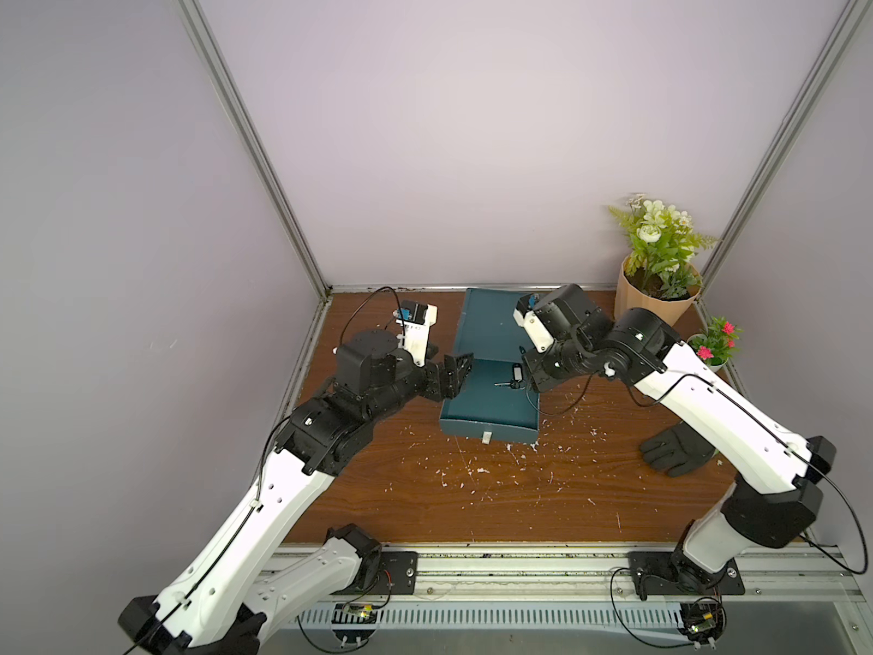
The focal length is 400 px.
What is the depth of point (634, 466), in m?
0.88
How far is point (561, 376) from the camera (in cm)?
60.6
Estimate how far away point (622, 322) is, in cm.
46.6
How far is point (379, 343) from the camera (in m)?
0.48
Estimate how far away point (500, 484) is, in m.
0.86
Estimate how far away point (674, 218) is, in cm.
93.8
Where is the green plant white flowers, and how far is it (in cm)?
(664, 239), 91.5 cm
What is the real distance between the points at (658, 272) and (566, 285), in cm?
62.3
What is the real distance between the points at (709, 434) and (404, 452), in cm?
66.6
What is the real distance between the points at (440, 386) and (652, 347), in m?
0.29
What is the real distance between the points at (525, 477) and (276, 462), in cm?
56.5
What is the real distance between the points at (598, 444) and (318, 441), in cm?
66.8
